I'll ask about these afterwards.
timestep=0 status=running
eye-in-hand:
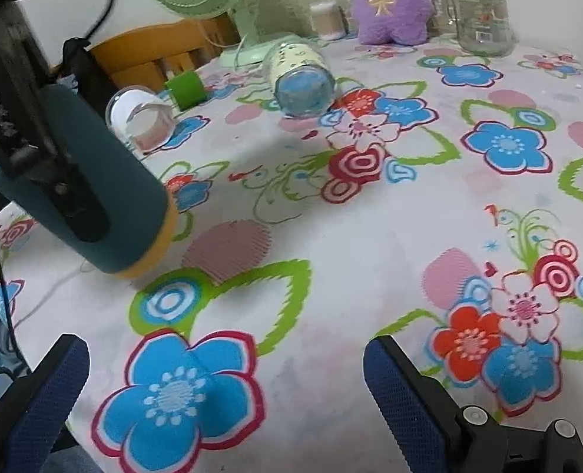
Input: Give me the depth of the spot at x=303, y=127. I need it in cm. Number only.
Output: 34.3
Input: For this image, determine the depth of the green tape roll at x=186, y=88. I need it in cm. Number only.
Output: 46.9
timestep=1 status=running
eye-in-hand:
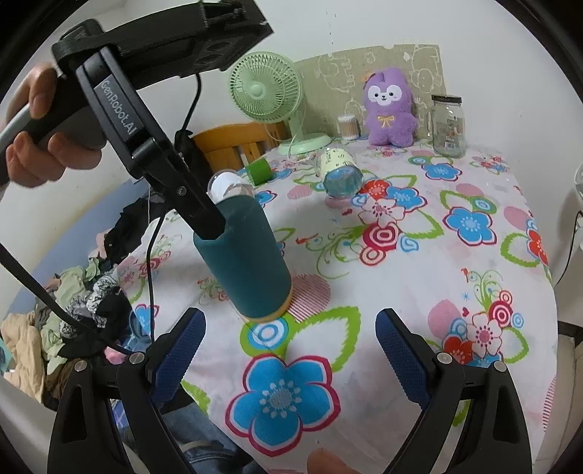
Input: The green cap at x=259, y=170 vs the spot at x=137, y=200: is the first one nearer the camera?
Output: yes
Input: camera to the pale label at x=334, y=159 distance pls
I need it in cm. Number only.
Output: 32.0
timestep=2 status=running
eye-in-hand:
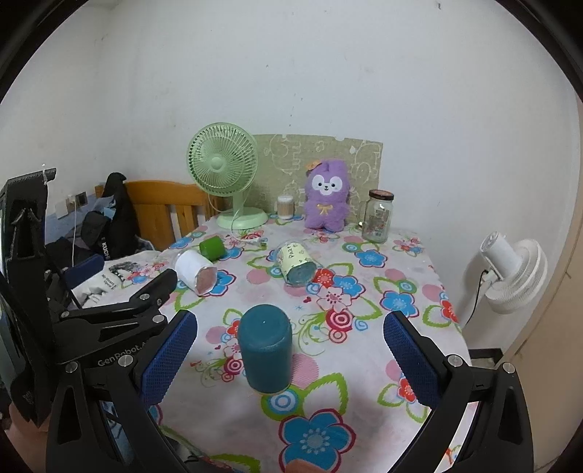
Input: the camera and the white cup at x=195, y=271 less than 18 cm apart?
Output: no
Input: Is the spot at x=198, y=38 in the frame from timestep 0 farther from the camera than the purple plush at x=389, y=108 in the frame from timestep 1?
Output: yes
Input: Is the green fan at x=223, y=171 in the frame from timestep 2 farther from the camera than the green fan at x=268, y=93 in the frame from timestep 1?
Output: yes
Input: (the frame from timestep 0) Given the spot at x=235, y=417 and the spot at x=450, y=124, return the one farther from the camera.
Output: spot at x=450, y=124
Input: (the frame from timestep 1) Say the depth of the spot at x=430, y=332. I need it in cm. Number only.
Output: 15.0
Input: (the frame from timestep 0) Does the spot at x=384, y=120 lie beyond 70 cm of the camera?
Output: no
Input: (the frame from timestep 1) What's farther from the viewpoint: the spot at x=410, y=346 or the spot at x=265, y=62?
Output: spot at x=265, y=62
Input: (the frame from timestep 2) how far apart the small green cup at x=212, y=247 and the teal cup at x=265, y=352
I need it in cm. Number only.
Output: 36.0
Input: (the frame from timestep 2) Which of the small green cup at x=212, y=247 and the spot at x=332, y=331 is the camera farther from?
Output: small green cup at x=212, y=247
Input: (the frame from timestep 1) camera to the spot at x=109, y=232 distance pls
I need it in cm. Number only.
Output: 97.5
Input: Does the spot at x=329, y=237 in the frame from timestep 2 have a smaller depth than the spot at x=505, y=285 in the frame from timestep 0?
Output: no
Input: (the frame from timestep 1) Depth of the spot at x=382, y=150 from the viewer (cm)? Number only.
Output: 47.7
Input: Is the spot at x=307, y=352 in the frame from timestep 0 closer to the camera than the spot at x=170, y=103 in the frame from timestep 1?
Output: yes
